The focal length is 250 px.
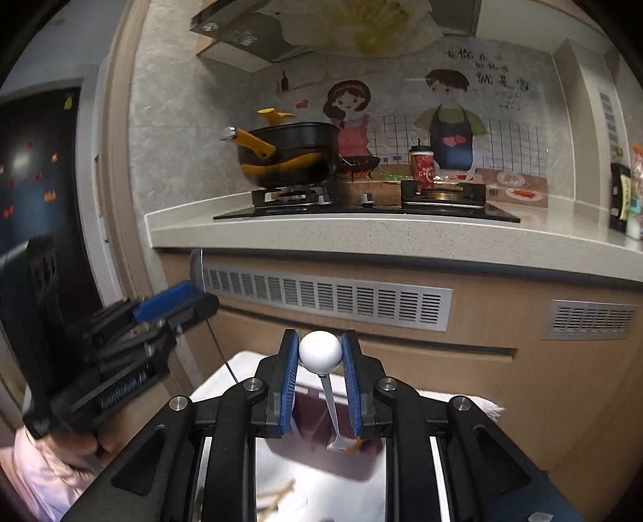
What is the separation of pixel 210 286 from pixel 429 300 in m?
0.52

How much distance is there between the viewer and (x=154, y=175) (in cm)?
60.9

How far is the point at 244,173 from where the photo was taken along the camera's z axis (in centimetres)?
64.7

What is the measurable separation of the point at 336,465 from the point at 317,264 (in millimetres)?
329

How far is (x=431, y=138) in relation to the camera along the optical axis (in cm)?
72.4

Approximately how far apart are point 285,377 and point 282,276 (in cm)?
40.4

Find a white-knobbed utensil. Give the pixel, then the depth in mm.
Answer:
(320,348), 108 mm

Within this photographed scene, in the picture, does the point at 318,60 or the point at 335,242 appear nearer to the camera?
the point at 335,242

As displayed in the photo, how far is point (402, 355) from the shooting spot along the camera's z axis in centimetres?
42.8

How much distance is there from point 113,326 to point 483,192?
2.117 feet

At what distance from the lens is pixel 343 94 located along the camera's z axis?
0.79 metres

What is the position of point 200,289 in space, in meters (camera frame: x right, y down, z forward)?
(-0.104, 0.015, 0.198)

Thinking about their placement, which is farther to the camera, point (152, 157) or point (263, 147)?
point (152, 157)

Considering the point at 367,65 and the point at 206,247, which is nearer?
the point at 206,247

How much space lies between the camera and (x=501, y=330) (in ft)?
1.08

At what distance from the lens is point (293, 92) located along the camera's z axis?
33.81 inches

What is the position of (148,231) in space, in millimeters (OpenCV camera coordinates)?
(-528, -126, 623)

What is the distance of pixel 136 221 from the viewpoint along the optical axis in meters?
0.58
